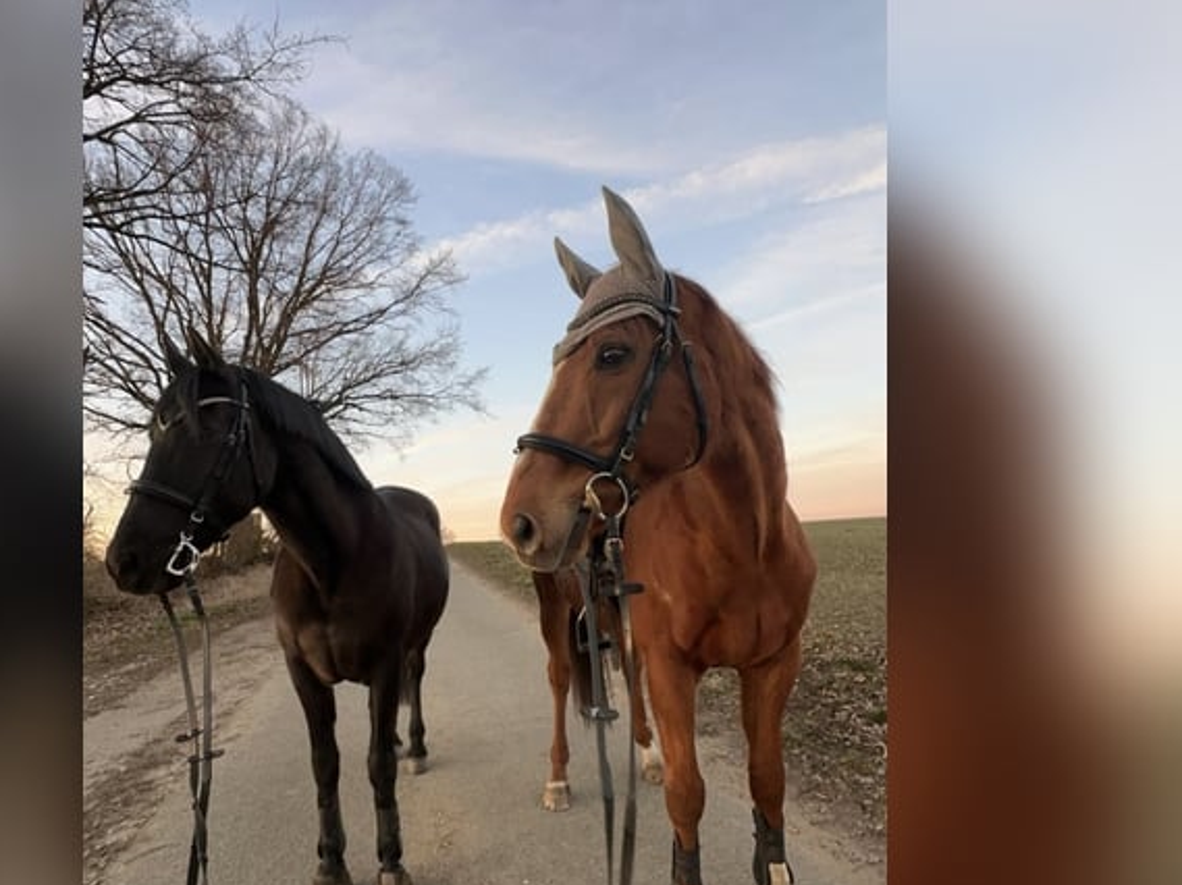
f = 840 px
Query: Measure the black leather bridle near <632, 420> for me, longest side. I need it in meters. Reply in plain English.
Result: The true length of the black leather bridle near <632, 420>, not its pixel size, is 0.60 meters.
